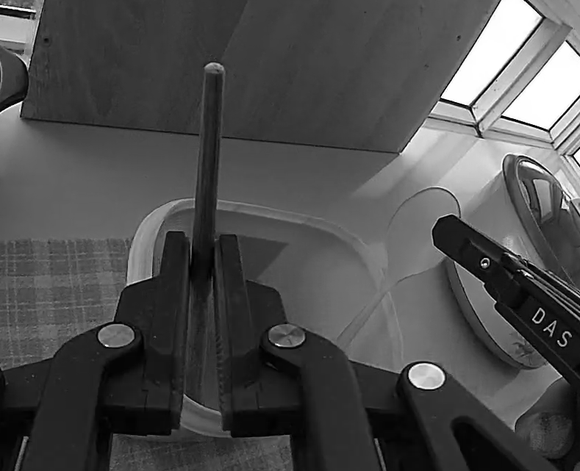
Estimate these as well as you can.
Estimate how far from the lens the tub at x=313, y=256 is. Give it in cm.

28.1 cm.

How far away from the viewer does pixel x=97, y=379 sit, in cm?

I'd estimate 6.9 cm.

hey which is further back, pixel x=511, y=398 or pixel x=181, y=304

Pixel x=511, y=398 sits farther back.

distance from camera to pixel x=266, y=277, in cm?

Approximately 29.6 cm.

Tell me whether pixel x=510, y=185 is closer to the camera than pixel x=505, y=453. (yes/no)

no

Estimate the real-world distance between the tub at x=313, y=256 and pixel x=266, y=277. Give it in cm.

About 3.6 cm.

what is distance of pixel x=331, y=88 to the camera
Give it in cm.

Depth: 50.2 cm.

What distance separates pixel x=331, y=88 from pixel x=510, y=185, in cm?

Around 24.4 cm, point to point.

